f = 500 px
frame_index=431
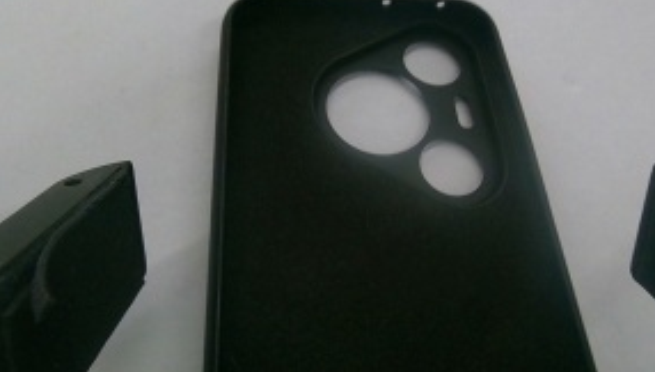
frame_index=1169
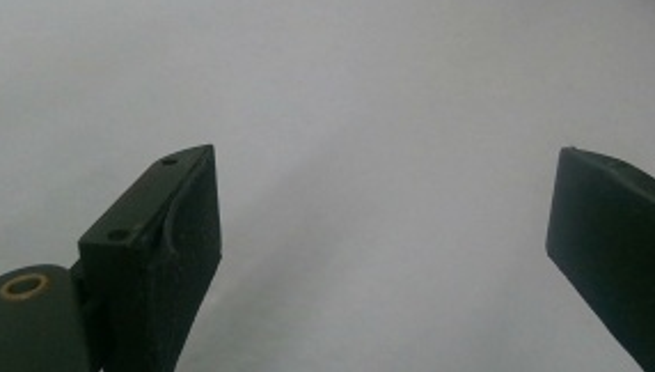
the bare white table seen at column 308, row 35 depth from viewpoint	200 mm.
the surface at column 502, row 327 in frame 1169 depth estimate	166 mm.
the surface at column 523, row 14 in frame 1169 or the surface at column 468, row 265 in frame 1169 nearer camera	The surface at column 468, row 265 in frame 1169.
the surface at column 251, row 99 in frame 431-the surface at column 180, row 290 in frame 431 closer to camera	The surface at column 180, row 290 in frame 431.
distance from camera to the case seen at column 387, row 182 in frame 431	126 mm.
